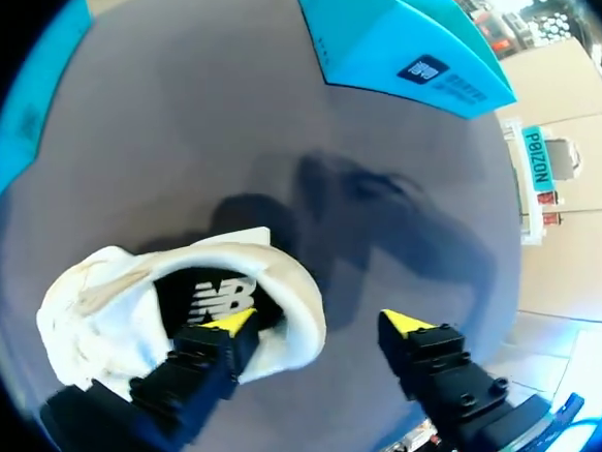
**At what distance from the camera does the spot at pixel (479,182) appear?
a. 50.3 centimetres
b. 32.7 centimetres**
b

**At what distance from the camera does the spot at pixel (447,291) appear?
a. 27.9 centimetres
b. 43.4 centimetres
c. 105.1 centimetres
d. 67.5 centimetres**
a

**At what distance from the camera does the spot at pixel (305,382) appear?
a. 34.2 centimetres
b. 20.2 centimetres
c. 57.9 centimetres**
b

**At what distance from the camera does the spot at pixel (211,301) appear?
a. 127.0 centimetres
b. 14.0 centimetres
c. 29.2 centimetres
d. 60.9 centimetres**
b

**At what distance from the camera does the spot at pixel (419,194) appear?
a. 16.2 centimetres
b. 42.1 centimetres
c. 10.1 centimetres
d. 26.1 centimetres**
d

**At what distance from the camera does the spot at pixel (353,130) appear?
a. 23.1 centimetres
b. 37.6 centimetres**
a

